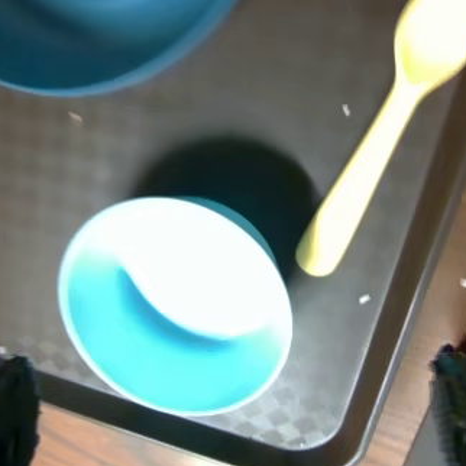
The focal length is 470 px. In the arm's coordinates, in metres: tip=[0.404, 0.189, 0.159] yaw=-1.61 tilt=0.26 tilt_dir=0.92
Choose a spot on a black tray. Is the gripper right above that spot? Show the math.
Black tray: at (261, 109)
Spot straight below the gripper: (293, 206)
Error right in the image ≈ -0.018 m
Error up in the image ≈ 0.049 m
Image right, in the arm's axes = (cos(yaw), sin(yaw)) = (cos(-1.61), sin(-1.61)) = (-0.039, -0.999)
Image up, in the arm's axes = (-sin(yaw), cos(yaw)) = (0.999, -0.039)
Move = error right × image right + error up × image up = -0.018 × (-0.039, -0.999) + 0.049 × (0.999, -0.039) = (0.050, 0.016) m
Target = tip + move = (0.404, 0.189) + (0.050, 0.016) = (0.454, 0.205) m
Distance to move = √(0.050² + 0.016²) = 0.052 m
Lined up (within 0.02 m)? 0.052 ≥ 0.02, so no
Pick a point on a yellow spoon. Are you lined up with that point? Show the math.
Yellow spoon: at (443, 16)
Spot straight below the gripper: (293, 206)
Error right in the image ≈ 0.062 m
Error up in the image ≈ 0.090 m
Image right, in the arm's axes = (cos(yaw), sin(yaw)) = (cos(-1.61), sin(-1.61)) = (-0.039, -0.999)
Image up, in the arm's axes = (-sin(yaw), cos(yaw)) = (0.999, -0.039)
Move = error right × image right + error up × image up = 0.062 × (-0.039, -0.999) + 0.090 × (0.999, -0.039) = (0.087, -0.065) m
Target = tip + move = (0.404, 0.189) + (0.087, -0.065) = (0.491, 0.124) m
Distance to move = √(0.087² + (-0.065)²) = 0.109 m
Lined up (within 0.02 m)? 0.109 ≥ 0.02, so no
